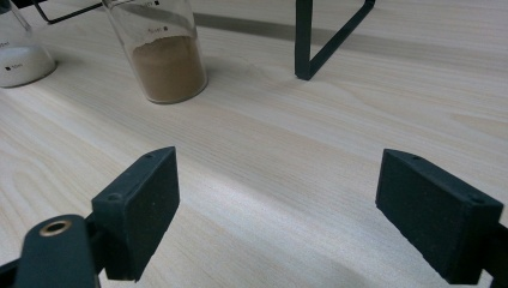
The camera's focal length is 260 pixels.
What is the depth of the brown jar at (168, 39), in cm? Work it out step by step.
Actual size: about 5.5 cm
Endpoints: (127, 57), (195, 29)
Apparent size = sqrt((195 - 127)^2 + (57 - 29)^2) = 74 px
Distance = focal length * actual size / apparent size = 260 * 5.5 / 74 = 19.3 cm
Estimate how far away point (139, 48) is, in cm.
18.7
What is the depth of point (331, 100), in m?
0.193
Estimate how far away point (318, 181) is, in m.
0.142
